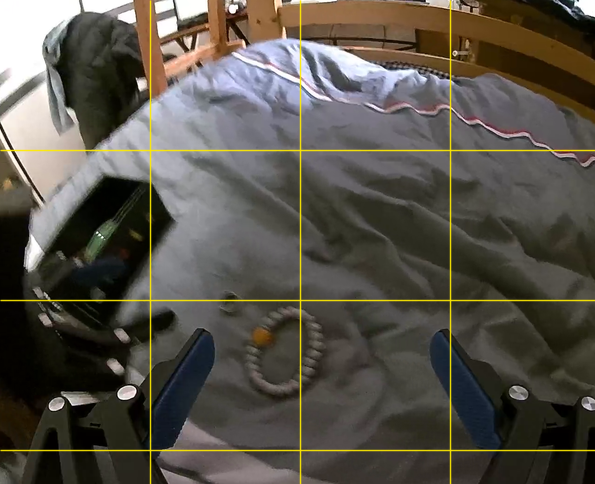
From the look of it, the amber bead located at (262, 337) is 0.226 m from the camera.
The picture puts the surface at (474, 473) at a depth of 0.111 m.
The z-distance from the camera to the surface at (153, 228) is 0.320 m.
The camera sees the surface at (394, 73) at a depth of 0.479 m.
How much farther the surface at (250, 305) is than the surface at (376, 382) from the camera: 0.061 m.
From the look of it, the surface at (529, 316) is 0.172 m from the camera.
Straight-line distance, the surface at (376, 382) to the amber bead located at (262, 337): 0.099 m.
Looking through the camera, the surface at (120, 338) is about 0.146 m away.
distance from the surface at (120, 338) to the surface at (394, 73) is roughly 0.597 m
